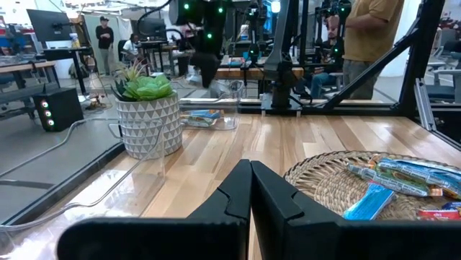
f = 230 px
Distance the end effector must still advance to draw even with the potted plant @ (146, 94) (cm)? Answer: 35.7 centimeters
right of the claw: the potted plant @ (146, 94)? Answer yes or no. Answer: no
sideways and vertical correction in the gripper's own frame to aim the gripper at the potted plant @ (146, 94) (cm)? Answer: 17.9 centimeters left / 3.2 centimeters down
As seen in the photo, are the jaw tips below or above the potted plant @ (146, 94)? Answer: below
